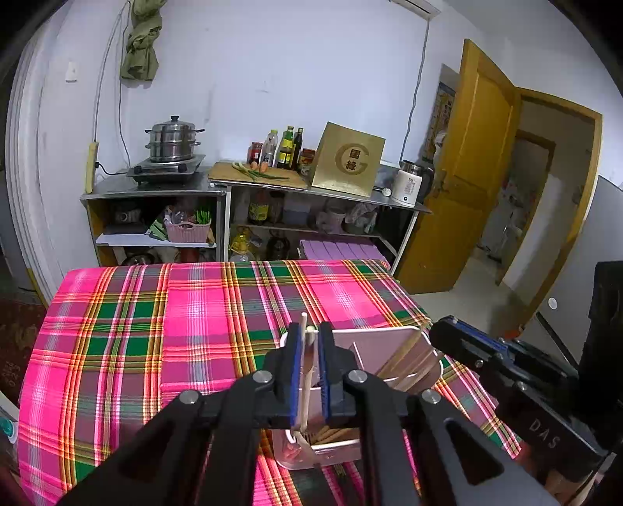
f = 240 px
> Is the point at (462,300) at a shallower depth than the point at (372,252)?
Nope.
> please estimate depth for the point at (428,249)
[m] Answer in a sentence.
The distance between the lens and the point at (428,249) is 1.50 m.
> closer one? the point at (369,125) / the point at (184,274)
Answer in a sentence.
Comparing how far the point at (369,125) and the point at (184,274) are from the camera, the nearer is the point at (184,274).
> Tell me the distance between the camera and the point at (201,117). [m] Answer in a sentence.
Seen from the camera, the point at (201,117) lies at a depth of 1.06 m.
> Give the depth of the point at (448,306) relative to the camera. [m] Answer in a sentence.
The camera's distance to the point at (448,306) comes out to 1.74 m.
> Next, the distance between the point at (372,252) and the point at (428,249). [m] Answer in a sentence.
The segment joining the point at (372,252) and the point at (428,249) has a length of 0.41 m.
> How far from the point at (462,300) is the point at (448,306)? [m] Reply in plain English.
Straight-line distance, the point at (448,306) to the point at (462,300): 0.29 m.
